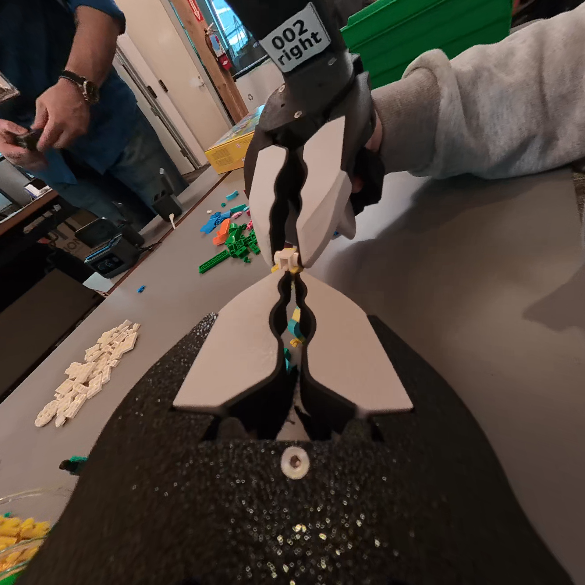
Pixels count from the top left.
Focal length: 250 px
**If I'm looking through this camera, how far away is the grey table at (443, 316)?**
16.6 centimeters or so.

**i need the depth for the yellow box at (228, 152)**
I'd estimate 58.8 centimeters.

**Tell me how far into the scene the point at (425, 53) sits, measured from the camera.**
19.2 centimeters from the camera.

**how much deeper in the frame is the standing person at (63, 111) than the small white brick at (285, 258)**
40.9 centimeters.

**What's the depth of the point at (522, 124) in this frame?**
The depth is 18.7 centimeters.

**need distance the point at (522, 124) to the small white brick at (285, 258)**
21.5 centimeters or so.

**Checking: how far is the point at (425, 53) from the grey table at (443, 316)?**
They're about 20.5 centimeters apart.

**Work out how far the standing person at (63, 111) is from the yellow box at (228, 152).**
Around 36.4 centimeters, point to point.

